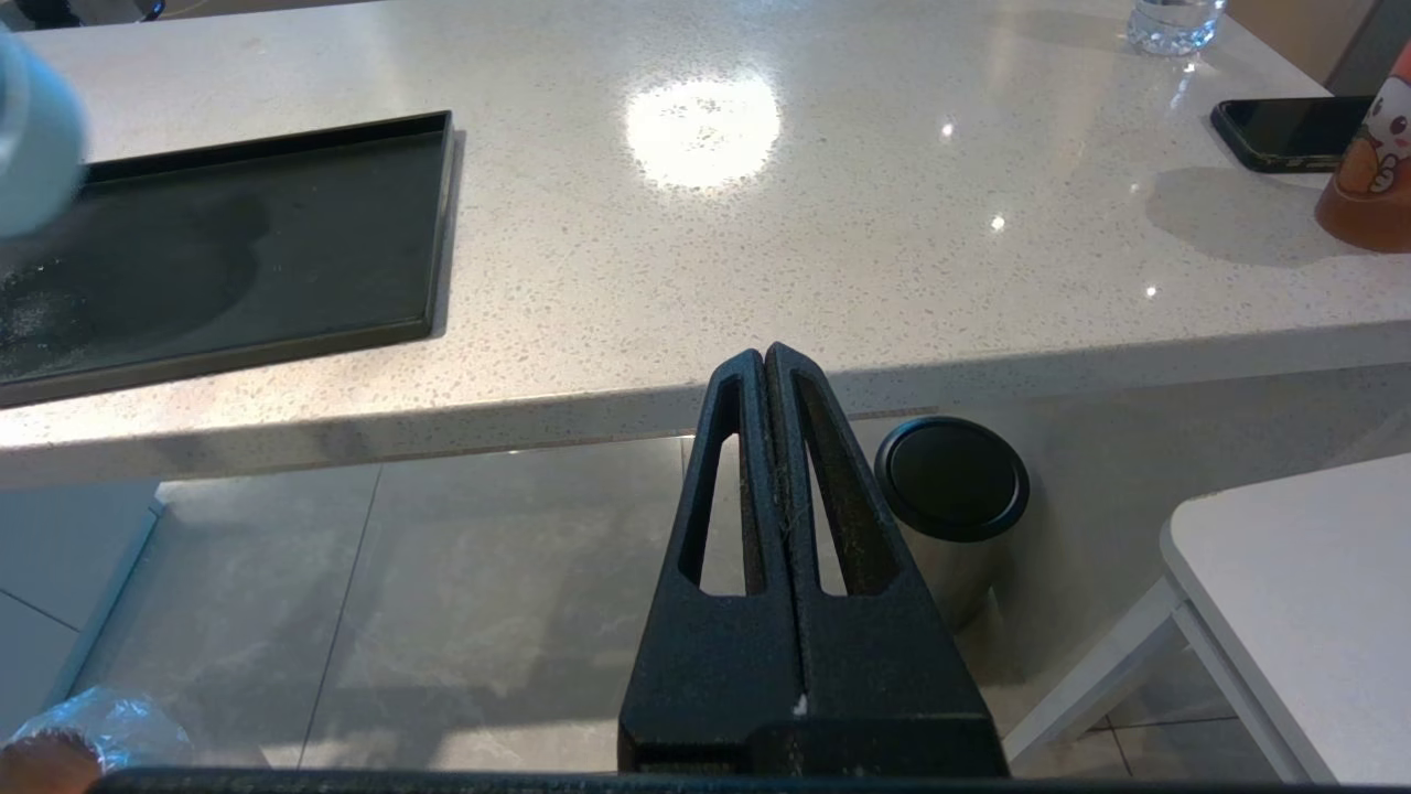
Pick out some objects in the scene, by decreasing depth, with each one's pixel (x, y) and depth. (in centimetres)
trash can: [956, 487], 93.8 cm
clear plastic bag: [122, 730], 83.4 cm
black smartphone: [1295, 135], 48.1 cm
black rectangular tray: [200, 261], 46.8 cm
white stool: [1293, 593], 39.8 cm

